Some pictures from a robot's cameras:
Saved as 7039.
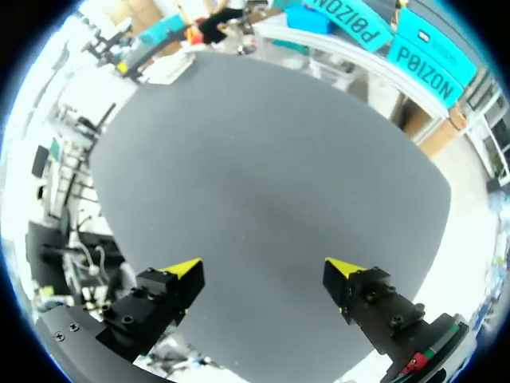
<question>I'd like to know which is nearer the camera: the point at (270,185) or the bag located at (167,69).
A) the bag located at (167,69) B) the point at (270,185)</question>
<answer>B</answer>
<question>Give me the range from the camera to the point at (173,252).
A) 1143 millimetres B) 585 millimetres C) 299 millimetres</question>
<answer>C</answer>
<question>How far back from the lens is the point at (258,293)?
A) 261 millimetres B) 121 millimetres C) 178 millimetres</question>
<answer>A</answer>
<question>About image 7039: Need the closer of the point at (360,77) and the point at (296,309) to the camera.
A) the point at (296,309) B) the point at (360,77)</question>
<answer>A</answer>
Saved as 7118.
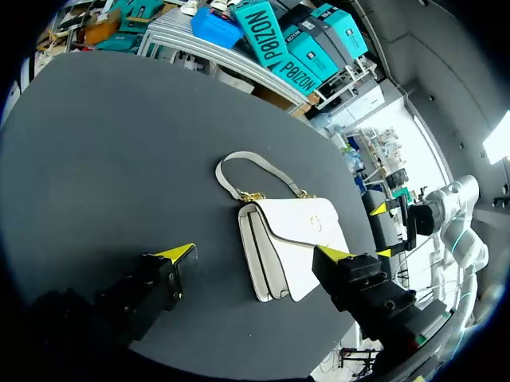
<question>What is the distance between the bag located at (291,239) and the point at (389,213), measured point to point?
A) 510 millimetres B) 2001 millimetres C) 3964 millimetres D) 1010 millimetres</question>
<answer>B</answer>
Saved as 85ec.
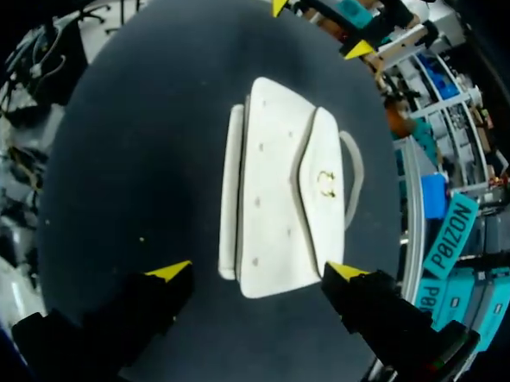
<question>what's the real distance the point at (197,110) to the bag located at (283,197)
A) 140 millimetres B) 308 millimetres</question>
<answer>A</answer>
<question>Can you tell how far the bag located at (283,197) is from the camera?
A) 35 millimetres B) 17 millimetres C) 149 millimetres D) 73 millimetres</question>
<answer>C</answer>
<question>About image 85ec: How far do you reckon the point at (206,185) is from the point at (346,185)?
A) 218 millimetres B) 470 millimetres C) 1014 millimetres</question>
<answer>A</answer>
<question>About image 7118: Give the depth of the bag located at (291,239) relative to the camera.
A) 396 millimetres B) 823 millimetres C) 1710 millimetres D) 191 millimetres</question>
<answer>D</answer>
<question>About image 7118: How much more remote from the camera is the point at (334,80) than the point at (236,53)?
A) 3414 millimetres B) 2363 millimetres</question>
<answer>B</answer>
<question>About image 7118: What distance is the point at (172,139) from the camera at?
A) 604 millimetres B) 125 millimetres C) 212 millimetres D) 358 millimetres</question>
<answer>C</answer>
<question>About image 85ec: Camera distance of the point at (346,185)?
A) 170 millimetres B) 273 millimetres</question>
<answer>B</answer>
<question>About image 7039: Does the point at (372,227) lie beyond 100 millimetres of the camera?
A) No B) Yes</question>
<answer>B</answer>
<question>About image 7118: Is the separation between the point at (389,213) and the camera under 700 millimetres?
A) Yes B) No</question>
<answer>B</answer>
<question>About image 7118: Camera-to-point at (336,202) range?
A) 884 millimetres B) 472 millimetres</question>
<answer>B</answer>
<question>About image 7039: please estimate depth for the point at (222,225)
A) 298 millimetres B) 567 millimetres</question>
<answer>A</answer>
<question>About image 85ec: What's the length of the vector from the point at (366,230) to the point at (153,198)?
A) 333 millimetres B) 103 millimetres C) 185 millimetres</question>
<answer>A</answer>
